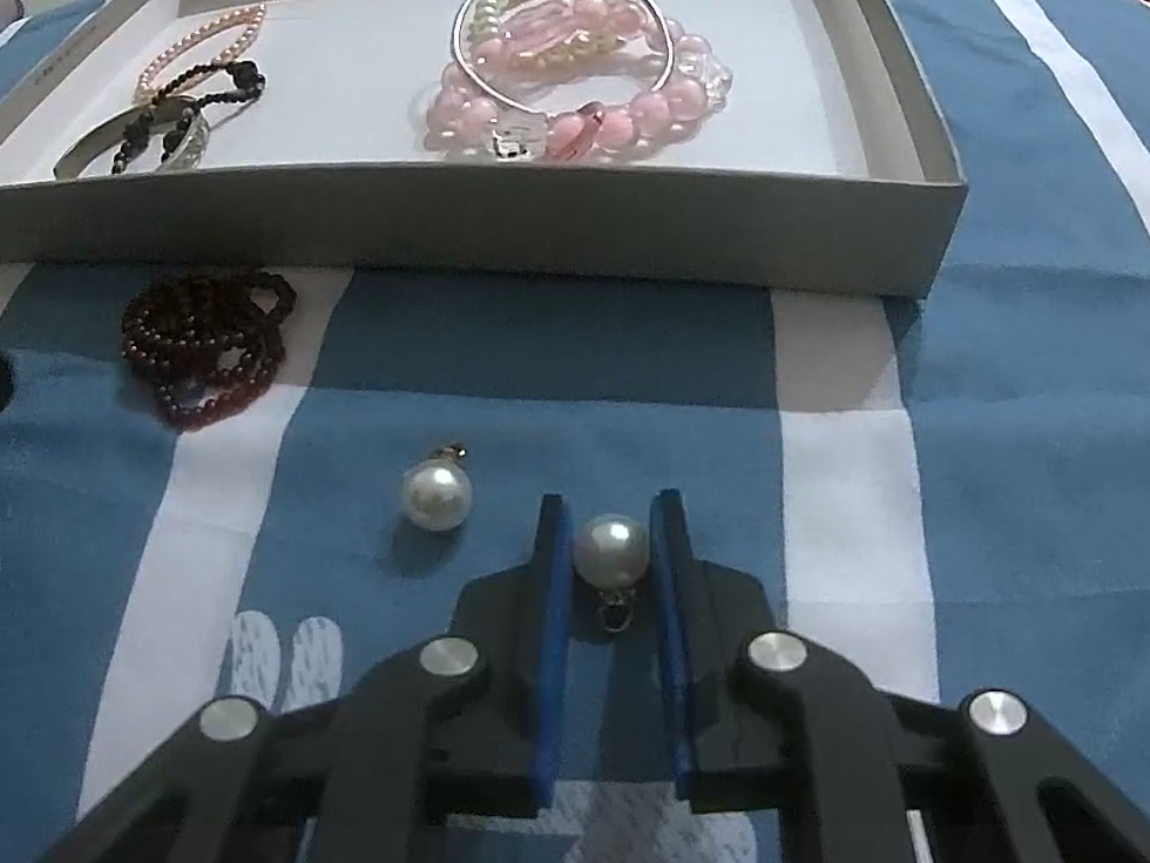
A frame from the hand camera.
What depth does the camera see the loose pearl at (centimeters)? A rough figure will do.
It's roughly 12 centimeters from the lens.
